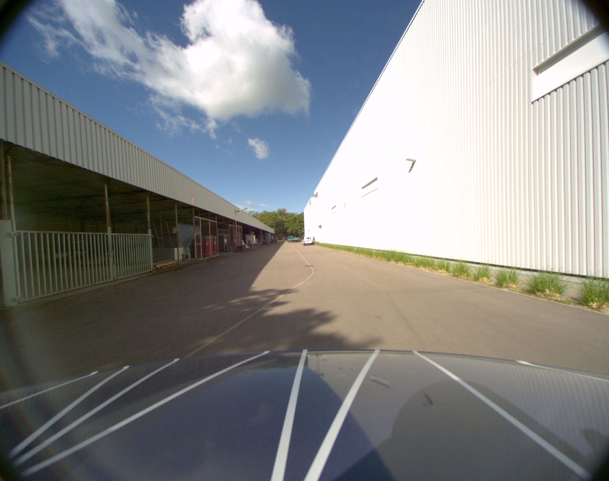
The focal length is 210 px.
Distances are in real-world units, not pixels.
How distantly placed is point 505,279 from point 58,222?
3089 cm

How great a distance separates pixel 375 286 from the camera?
23.6 ft

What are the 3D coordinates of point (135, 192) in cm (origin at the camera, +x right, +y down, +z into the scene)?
(-1177, -344, 1478)

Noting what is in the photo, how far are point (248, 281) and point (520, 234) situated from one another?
998 centimetres

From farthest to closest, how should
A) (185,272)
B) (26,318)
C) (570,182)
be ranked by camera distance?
(185,272), (570,182), (26,318)

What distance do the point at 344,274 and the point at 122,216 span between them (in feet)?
83.6

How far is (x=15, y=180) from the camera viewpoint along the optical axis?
421 inches

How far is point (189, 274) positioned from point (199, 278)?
153 cm

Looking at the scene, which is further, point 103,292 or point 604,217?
point 103,292

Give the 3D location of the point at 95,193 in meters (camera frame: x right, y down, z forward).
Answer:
(-14.02, -3.32, 14.30)

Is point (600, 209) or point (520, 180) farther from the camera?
point (520, 180)

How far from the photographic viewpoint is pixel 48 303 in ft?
19.2

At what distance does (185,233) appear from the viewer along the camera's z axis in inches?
696

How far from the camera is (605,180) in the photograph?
5.36 meters

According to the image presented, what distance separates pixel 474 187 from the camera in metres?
9.09

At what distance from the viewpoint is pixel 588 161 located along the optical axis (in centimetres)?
563

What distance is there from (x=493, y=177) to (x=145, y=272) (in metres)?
15.2

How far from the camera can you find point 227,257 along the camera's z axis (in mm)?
19857

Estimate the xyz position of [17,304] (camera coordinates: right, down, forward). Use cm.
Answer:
(-691, 148, 512)

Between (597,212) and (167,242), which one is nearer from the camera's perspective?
(597,212)

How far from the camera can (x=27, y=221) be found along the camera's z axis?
55.8 ft

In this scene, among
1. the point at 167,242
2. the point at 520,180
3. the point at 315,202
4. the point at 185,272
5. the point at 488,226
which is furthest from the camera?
the point at 315,202

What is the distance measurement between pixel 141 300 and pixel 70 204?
47.5ft
